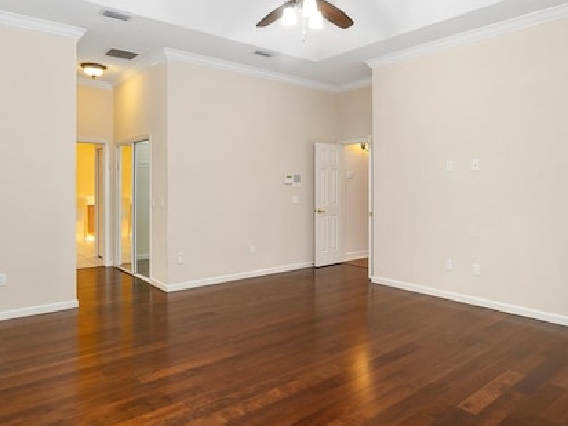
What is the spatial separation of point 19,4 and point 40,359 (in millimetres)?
3317

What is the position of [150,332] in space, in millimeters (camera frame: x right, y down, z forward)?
(-1251, 1124, 4060)

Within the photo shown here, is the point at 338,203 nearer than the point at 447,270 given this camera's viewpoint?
No

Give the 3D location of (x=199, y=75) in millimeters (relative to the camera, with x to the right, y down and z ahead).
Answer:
(-1165, -1917, 5654)

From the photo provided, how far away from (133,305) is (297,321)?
2.03 m

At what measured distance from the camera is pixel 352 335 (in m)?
3.86

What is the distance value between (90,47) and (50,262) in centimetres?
272

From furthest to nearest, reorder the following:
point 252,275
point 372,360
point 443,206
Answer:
point 252,275, point 443,206, point 372,360

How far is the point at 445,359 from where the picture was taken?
332 cm

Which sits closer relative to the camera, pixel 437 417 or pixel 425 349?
pixel 437 417

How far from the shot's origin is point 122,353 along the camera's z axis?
358 cm

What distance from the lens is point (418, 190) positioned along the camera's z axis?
524 centimetres

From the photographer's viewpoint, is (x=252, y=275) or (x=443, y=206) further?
(x=252, y=275)

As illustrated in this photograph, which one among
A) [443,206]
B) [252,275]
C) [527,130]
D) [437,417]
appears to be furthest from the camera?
[252,275]

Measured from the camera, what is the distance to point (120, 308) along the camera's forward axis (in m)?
4.89

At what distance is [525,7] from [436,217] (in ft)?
8.05

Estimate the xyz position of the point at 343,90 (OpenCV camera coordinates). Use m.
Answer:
(1.09, -2.22, 7.27)

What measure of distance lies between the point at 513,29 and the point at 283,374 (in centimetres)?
413

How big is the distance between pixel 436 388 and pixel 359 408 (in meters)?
0.62

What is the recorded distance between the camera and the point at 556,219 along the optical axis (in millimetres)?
4004

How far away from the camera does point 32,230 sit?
181 inches

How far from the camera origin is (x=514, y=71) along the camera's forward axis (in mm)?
4214

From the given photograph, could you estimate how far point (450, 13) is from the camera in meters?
4.12
